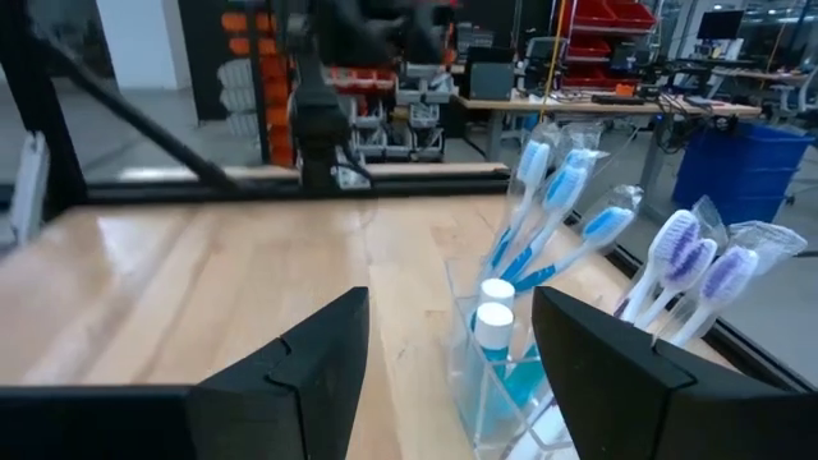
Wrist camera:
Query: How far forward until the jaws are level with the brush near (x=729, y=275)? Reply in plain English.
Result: The brush near (x=729, y=275): 7.4 cm.
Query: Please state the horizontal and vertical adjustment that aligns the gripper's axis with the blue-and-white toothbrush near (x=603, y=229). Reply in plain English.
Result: It's 11.0 cm to the right and 3.3 cm down.
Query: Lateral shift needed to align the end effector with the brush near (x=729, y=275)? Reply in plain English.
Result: About 13.6 cm to the right, I think.
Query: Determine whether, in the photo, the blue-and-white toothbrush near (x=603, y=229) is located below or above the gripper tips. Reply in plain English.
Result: The blue-and-white toothbrush near (x=603, y=229) appears above the gripper tips in the photo.
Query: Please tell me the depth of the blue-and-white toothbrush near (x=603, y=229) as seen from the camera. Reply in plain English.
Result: Maybe 25.7 cm.
